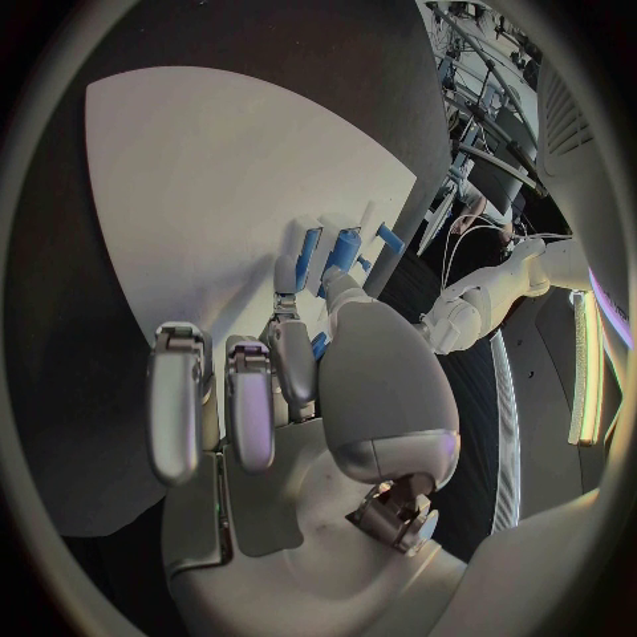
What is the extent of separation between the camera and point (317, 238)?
13.5 cm

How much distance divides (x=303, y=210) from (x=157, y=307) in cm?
10.7

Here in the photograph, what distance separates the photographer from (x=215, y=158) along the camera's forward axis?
0.198 feet

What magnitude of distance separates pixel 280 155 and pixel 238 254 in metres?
0.05

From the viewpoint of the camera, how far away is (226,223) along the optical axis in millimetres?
84

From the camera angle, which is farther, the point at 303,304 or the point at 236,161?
the point at 303,304

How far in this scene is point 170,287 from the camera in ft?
0.25

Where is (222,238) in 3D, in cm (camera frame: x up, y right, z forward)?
(3.5, -5.0, 8.7)

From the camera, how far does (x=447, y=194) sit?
3.640ft

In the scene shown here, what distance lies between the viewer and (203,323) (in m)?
0.11

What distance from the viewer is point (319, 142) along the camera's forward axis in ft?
0.31

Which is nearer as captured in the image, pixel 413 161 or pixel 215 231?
pixel 215 231

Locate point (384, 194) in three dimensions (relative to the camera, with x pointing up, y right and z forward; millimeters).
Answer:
(127, 91, 201)

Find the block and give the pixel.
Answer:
(343, 247)

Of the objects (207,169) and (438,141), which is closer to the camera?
(207,169)

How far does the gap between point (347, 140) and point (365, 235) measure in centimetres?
12.7

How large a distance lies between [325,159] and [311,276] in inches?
3.33

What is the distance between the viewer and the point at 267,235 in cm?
11.2
